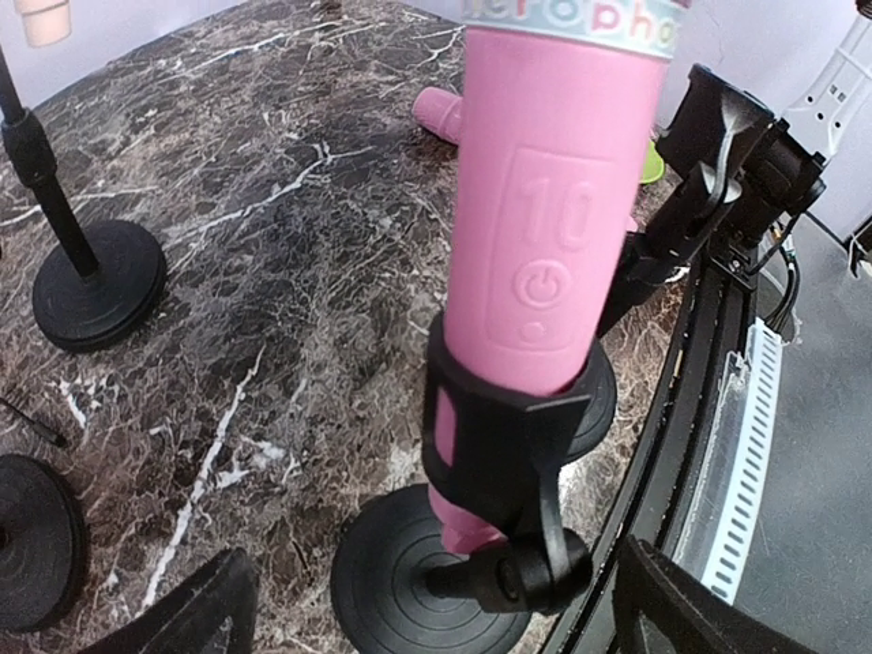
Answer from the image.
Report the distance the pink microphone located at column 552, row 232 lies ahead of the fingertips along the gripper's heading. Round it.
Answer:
1 cm.
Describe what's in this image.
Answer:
A pink toy microphone sits in a black clip holder over a dark marbled tabletop, with several round black stand bases around it and a gray floor to the right.
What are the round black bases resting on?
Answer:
They're on the dark tabletop with white veins.
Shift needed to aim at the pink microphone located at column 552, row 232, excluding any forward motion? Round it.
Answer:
Right: 2 cm, then up: 7 cm.
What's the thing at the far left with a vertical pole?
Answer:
It's a black stand with a round base.
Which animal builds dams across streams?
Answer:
Beavers build dams.
